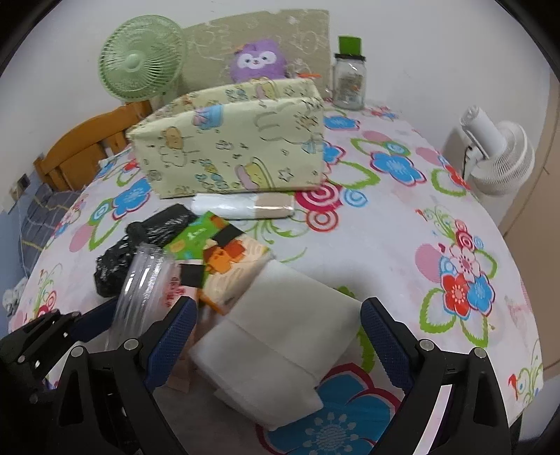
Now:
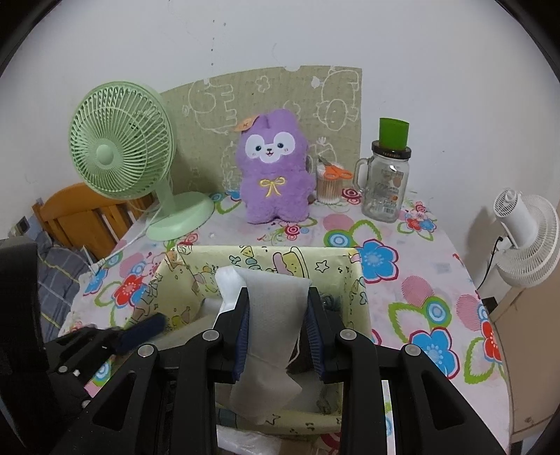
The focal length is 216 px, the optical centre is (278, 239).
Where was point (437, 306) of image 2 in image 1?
[396, 145]
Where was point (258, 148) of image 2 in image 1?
[247, 60]
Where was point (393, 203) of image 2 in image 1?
[354, 92]
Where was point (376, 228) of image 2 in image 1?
[343, 112]
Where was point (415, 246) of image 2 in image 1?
[376, 121]
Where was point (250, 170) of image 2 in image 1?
[241, 75]
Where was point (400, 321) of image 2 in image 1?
[361, 146]
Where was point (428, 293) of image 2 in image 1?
[387, 139]
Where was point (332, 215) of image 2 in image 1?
hidden
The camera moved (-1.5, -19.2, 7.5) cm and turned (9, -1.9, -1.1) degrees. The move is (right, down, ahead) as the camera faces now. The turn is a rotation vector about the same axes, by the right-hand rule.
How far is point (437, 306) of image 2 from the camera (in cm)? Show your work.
In image 1: (396, 145)
Lens distortion: too large to triangulate
Depth ≈ 22.5 cm
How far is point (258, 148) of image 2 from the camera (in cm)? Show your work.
In image 1: (247, 60)
Lens distortion: too large to triangulate
Depth ≈ 36.0 cm
